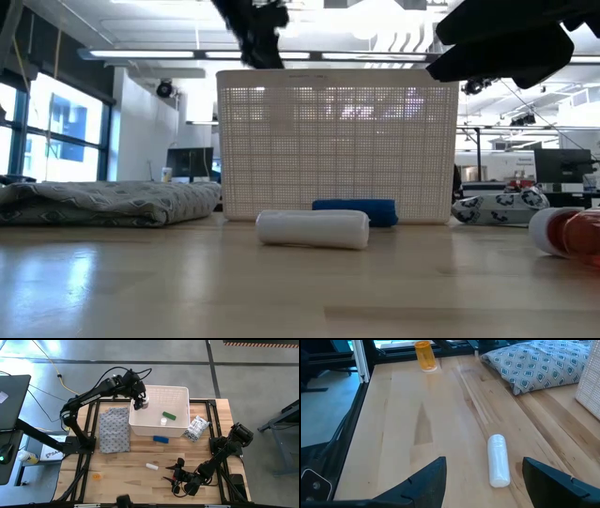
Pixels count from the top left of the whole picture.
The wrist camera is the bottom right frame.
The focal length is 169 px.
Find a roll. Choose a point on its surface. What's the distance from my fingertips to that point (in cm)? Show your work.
Where the fingertips would meet: pixel (486, 463), depth ≈ 10.9 cm
Roll: pixel (498, 460), depth ≈ 22.6 cm
Ahead = object depth − fingertip depth = 22.6 − 10.9 = 11.7 cm
Right of the fingertips ≈ 2.8 cm
Down from the fingertips ≈ 1.5 cm
Total distance = √(ahead² + right² + down²) = √(11.7² + 2.8² + 1.5²) = 12.1 cm
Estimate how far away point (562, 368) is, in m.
0.38
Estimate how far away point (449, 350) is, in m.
0.53
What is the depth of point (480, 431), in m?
0.30
